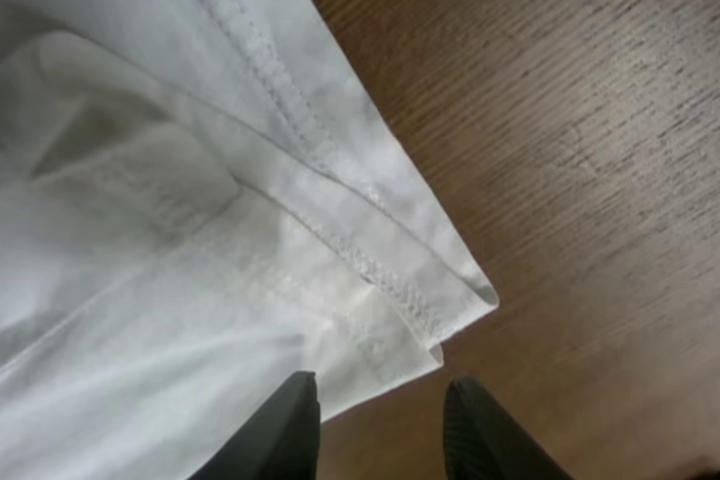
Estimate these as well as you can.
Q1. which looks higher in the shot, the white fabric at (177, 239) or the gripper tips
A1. The white fabric at (177, 239) is higher in the shot.

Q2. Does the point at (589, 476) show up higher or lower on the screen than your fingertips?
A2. The point at (589, 476) is lower in the image.

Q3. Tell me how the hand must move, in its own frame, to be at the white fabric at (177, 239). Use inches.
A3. Looks like 2.1 in to the left, 0.4 in up and 1.8 in forward.

